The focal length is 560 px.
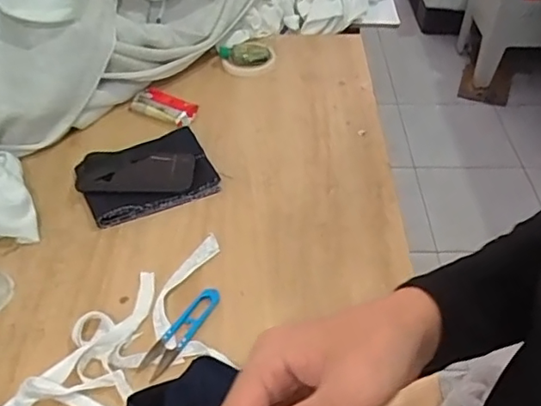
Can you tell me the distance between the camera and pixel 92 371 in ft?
1.914

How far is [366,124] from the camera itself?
34.35 inches

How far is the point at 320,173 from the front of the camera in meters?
0.807

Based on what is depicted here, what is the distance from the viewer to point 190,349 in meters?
0.596

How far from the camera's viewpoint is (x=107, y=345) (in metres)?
0.590

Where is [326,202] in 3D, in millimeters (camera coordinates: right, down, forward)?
(77, -1, 765)

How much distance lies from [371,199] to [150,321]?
0.332m

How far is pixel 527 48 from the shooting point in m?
2.191

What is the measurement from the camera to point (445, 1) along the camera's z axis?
259.8cm

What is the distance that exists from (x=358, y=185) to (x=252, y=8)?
1.448 ft

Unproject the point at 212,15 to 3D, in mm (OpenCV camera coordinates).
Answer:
(-101, -323, 975)

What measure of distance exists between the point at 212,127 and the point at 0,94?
0.289 metres

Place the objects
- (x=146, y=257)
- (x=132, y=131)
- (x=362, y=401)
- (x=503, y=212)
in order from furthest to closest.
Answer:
(x=503, y=212) → (x=132, y=131) → (x=146, y=257) → (x=362, y=401)

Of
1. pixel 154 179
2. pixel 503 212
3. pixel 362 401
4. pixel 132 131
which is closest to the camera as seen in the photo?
pixel 362 401

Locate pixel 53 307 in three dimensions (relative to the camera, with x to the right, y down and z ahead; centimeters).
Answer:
(-24.2, 11.7, 64.2)

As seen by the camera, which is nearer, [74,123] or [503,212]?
[74,123]

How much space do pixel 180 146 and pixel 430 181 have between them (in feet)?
4.571

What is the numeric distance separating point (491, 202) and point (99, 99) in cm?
147.0

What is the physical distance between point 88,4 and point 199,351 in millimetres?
567

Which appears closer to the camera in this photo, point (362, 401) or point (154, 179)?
point (362, 401)

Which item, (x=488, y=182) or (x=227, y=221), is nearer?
(x=227, y=221)

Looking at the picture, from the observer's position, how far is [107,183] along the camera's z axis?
0.767m

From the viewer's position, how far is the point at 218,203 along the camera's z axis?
76.3cm
